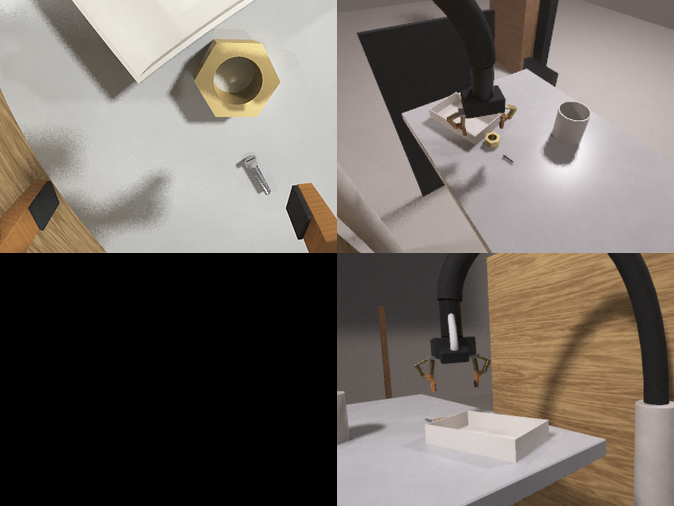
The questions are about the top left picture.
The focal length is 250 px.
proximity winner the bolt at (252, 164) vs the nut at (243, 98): The nut.
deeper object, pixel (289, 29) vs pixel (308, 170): Pixel (308, 170).
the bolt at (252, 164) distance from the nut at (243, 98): 2 in.
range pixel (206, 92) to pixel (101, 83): 3 in.
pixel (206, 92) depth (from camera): 5 in.
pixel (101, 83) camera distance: 6 in.
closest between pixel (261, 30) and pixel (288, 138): Pixel (261, 30).
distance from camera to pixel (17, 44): 6 in.
